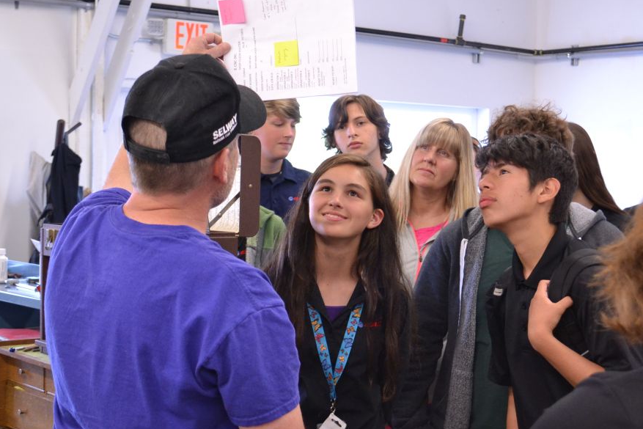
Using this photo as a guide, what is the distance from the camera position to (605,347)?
161 cm

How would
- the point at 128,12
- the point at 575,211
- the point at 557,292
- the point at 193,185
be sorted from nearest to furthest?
the point at 193,185 → the point at 557,292 → the point at 575,211 → the point at 128,12

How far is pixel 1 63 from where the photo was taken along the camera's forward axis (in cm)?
564

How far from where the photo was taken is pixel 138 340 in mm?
1167

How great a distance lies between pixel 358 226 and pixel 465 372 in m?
0.43

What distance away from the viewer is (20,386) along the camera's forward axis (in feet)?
7.19

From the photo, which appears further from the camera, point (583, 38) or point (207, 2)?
point (583, 38)

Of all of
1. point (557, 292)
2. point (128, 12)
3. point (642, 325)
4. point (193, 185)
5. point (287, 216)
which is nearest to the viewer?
point (642, 325)

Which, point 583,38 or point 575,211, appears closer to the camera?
point 575,211

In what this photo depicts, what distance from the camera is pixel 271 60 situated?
6.93 feet

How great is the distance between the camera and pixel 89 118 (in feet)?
19.5

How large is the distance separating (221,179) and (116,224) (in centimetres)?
16

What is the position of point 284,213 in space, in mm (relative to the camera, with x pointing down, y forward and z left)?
(-3, 2859, 120)

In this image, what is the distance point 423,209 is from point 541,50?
5.85 meters

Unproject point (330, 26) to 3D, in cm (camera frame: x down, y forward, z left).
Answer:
(-48, 217, -2)

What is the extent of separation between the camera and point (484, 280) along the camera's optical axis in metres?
2.06

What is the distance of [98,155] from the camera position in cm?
590

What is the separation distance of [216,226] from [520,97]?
6877 millimetres

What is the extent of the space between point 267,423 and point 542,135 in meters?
1.17

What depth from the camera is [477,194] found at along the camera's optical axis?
285 cm

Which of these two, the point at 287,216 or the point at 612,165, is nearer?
the point at 287,216

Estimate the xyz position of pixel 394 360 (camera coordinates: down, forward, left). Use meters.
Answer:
(0.34, 1.99, -0.17)

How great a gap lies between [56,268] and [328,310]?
2.62 feet
